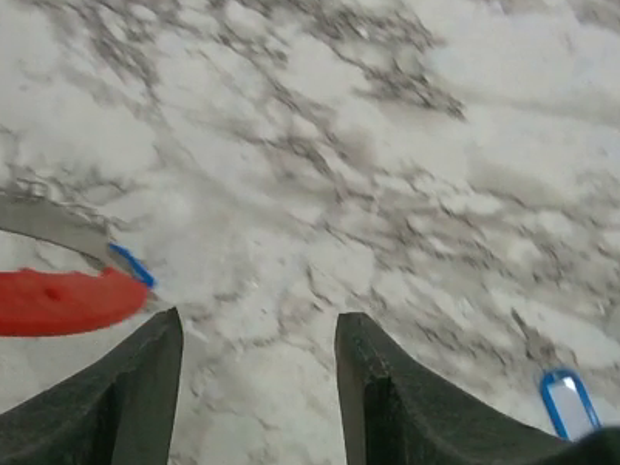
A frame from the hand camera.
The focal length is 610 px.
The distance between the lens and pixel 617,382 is 32 centimetres.
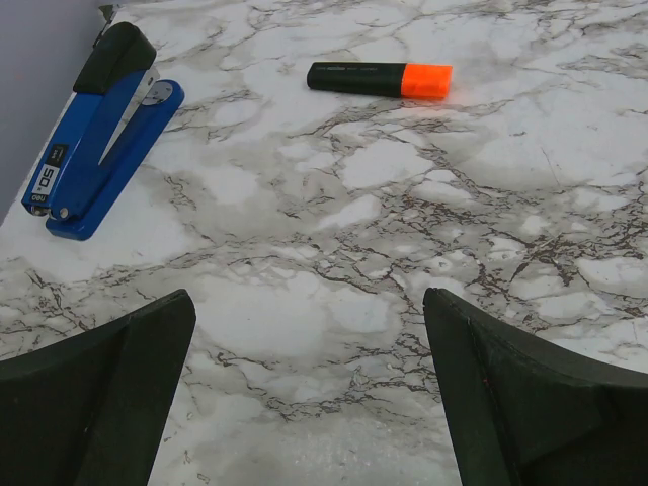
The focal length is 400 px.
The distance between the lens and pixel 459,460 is 11 centimetres.
